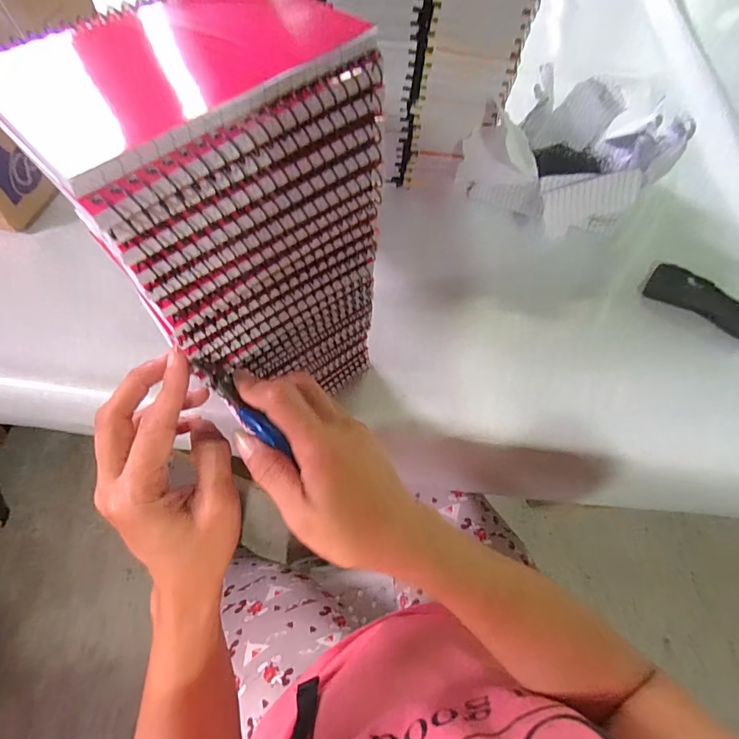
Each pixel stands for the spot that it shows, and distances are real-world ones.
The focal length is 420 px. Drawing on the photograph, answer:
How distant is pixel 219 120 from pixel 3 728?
1355 mm

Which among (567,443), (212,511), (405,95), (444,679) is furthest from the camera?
(405,95)

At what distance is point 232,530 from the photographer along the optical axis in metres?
0.234

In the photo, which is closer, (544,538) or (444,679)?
(444,679)

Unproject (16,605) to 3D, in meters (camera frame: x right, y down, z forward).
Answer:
(-0.811, 0.542, 0.966)

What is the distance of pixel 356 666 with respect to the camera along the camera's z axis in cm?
37.8

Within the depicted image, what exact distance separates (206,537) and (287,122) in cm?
20.1

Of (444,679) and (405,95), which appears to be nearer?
(444,679)

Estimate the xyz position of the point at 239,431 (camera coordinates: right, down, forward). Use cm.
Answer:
(-7.3, 3.5, 23.7)

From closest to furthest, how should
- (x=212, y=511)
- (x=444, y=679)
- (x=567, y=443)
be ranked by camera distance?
(x=212, y=511) → (x=444, y=679) → (x=567, y=443)

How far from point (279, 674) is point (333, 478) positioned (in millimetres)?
327

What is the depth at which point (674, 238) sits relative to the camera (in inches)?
20.86

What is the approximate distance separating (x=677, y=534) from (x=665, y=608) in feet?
0.618

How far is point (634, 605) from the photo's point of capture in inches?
41.78

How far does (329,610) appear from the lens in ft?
1.560

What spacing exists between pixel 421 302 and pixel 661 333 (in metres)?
0.255

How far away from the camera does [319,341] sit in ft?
1.030

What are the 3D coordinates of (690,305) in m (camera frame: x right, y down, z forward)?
(0.363, -0.072, 0.475)

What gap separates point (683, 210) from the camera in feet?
1.801

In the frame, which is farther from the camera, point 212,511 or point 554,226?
point 554,226

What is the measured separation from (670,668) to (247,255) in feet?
4.497

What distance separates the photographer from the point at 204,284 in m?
0.189

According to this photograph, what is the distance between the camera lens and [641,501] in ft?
1.393
